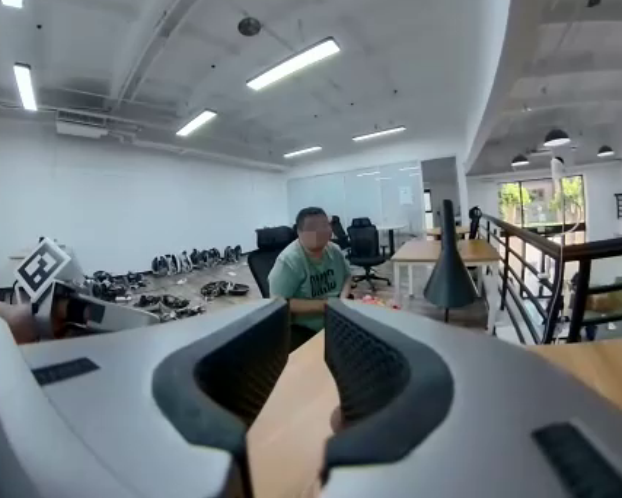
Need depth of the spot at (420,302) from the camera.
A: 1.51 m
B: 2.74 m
B
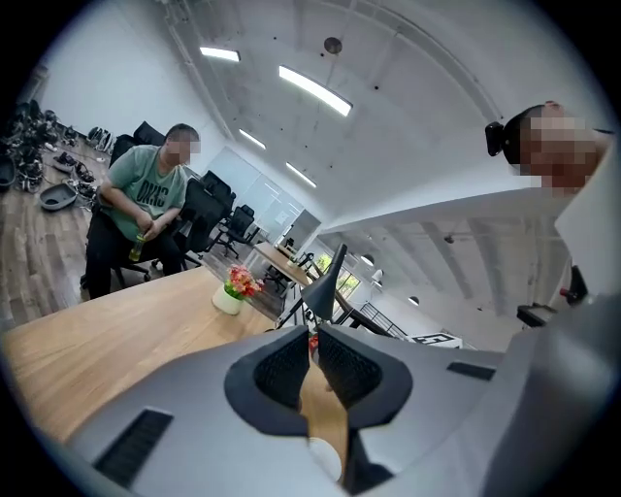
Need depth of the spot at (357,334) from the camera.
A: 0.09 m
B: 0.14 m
A
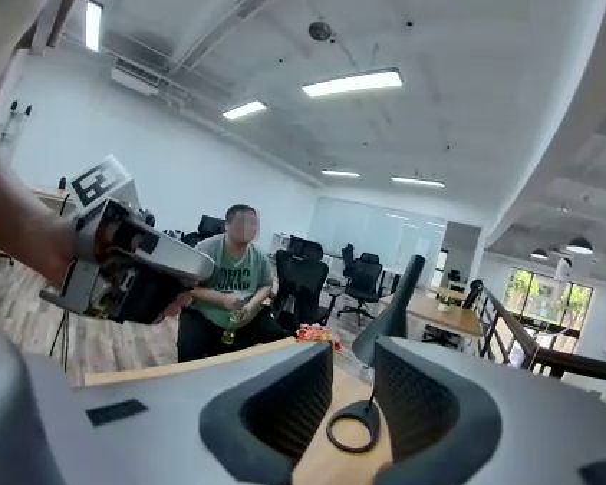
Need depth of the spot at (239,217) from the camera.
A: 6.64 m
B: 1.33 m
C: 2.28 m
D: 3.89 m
B
